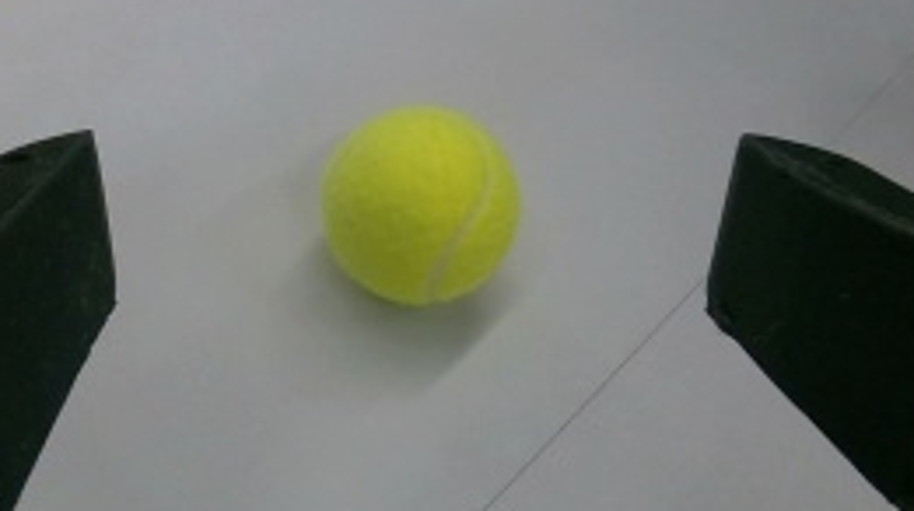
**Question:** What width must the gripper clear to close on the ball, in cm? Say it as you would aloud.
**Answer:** six centimetres

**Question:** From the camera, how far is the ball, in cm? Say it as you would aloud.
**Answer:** twenty-three centimetres

